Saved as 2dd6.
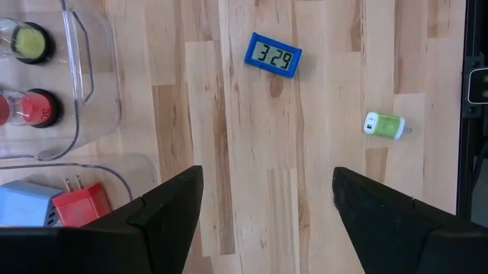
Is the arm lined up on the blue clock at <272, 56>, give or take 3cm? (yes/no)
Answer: No.
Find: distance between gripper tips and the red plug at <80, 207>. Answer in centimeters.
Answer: 27.0
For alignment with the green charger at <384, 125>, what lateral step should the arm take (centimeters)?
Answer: right by 15.6
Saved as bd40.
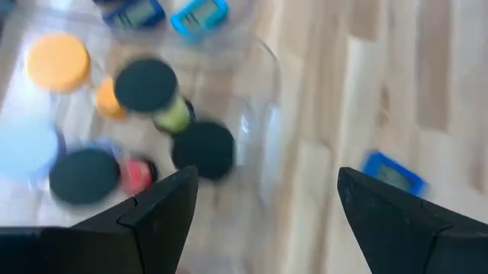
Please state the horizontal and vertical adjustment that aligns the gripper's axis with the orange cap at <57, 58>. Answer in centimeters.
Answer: left by 14.9, up by 5.0
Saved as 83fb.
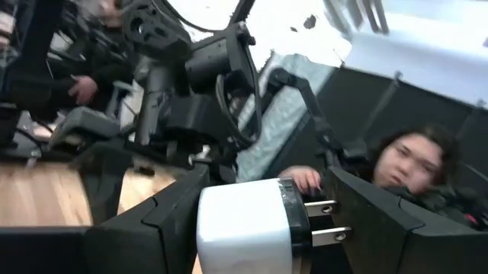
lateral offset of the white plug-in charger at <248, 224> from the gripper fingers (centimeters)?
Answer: left by 0.9
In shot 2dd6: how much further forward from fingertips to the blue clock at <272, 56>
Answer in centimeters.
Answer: 21.3
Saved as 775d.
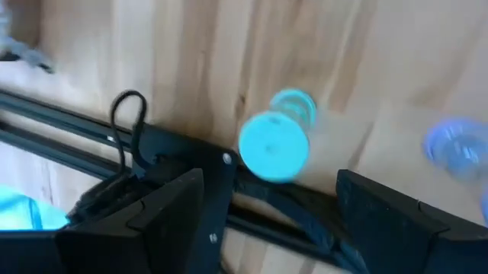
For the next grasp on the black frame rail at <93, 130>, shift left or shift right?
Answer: left
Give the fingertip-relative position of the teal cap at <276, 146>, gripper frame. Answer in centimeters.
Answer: right by 0.8, up by 0.0, forward by 4.3
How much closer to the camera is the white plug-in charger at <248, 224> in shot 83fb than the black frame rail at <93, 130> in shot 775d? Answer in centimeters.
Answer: 23.2
